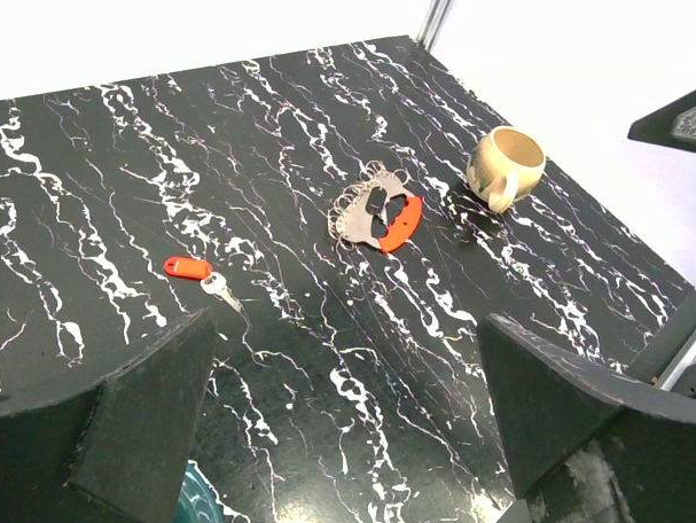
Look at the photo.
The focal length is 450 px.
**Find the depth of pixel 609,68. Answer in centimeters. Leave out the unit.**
70.2

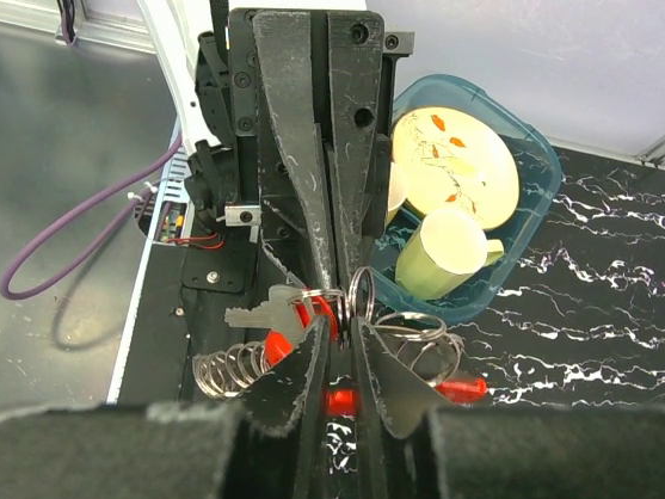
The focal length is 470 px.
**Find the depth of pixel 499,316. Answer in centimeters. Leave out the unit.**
62.0

